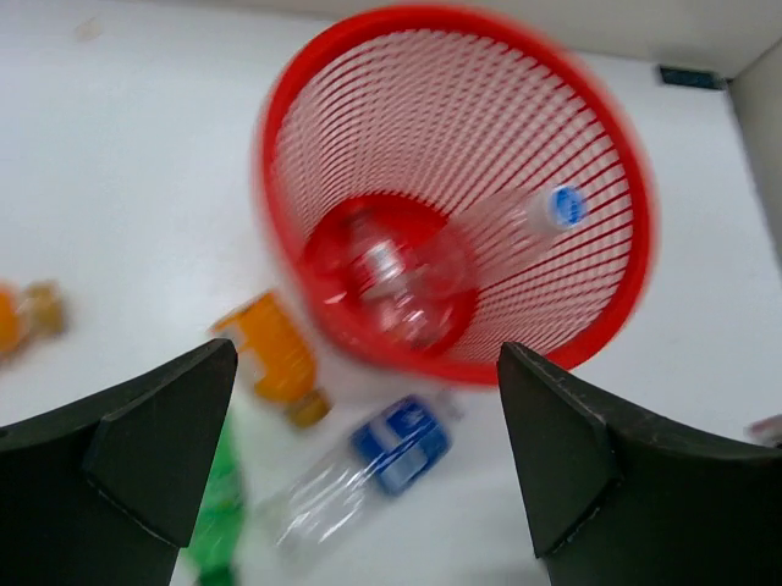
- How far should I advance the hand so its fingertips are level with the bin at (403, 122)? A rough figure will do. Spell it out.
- Thirty-one centimetres
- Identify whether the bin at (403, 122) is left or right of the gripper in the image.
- Right
